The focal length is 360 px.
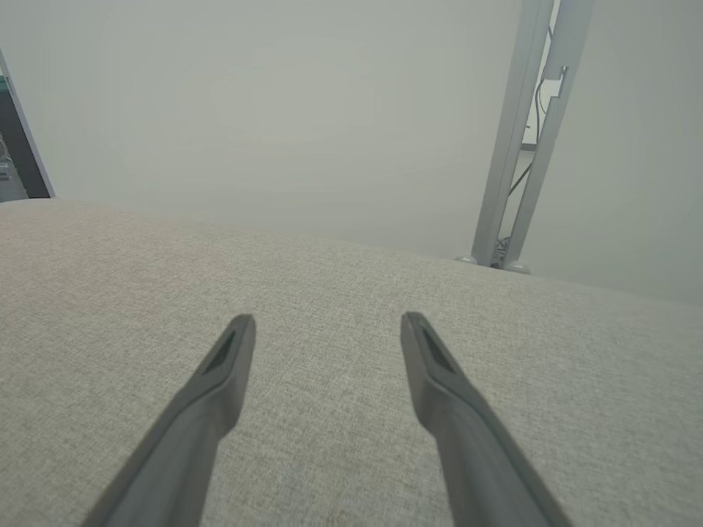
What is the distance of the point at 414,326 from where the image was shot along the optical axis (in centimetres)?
9.6

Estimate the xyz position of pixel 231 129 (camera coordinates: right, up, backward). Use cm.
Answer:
(-20.3, 22.5, -61.5)

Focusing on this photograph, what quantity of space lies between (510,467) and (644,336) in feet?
0.686

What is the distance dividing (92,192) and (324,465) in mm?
907

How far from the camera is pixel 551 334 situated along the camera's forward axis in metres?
0.209

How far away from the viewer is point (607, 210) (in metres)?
0.500

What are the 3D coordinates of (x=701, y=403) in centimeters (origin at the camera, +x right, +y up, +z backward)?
(15.8, -6.3, -16.4)

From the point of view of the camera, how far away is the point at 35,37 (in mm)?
654

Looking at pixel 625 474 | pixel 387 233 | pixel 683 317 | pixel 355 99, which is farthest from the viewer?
pixel 387 233

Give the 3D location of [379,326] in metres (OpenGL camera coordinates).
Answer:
(0.016, -0.036, -0.203)

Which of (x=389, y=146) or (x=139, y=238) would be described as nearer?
(x=139, y=238)

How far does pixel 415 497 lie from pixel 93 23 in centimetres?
83.5

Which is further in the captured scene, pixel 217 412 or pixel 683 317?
pixel 683 317

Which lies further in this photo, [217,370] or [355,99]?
[355,99]

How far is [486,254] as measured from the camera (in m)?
0.579

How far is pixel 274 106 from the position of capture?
0.576 meters

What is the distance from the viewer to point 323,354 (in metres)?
0.179

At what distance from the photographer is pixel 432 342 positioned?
0.091 m

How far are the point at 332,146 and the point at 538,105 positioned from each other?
0.915 ft

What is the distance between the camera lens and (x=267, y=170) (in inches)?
24.66

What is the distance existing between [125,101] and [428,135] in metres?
0.551

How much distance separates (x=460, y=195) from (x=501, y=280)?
0.296m

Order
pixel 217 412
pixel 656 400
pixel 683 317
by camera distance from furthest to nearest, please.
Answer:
pixel 683 317 → pixel 656 400 → pixel 217 412
